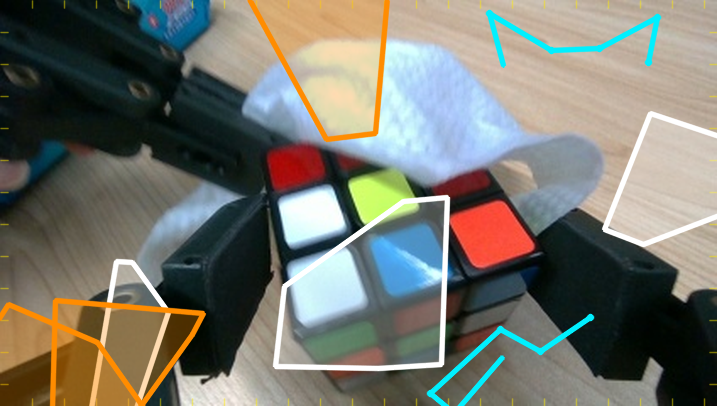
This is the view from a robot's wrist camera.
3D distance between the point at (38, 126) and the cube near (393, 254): 8.2 cm.
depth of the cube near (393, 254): 7.1 cm.
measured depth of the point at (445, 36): 23.5 cm.
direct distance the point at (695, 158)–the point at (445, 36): 14.7 cm.
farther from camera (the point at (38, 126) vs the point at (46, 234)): The point at (46, 234).
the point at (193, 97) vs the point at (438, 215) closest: The point at (438, 215).
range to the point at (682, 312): 6.0 cm.
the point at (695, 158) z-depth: 15.7 cm.
